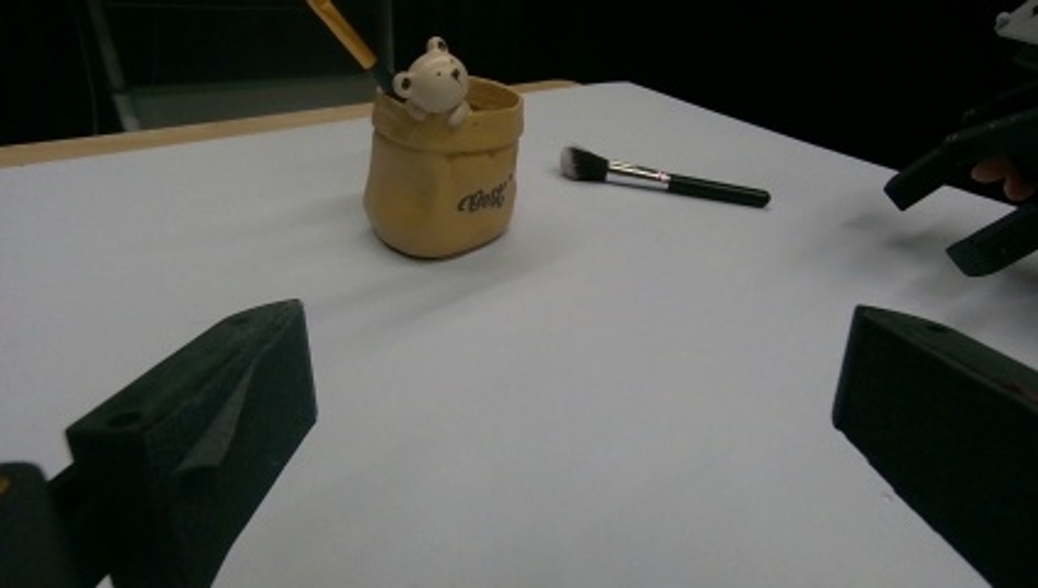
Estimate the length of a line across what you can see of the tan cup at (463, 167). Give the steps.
Physical size ~ 7.5 cm
Opposite edges: (371, 159), (515, 173)
Size in pixels = sqrt((515 - 371)**2 + (173 - 159)**2) = 145 px
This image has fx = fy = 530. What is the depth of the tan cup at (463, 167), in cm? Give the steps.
Depth = focal length * physical size / size in pixels = 530 * 7.5 / 145 = 27.4 cm
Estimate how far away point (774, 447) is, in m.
0.20
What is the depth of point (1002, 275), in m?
0.34
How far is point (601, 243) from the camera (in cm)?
31.8
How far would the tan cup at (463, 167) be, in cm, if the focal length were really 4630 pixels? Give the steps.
Depth = focal length * physical size / size in pixels = 4630 * 7.5 / 145 = 239.5 cm
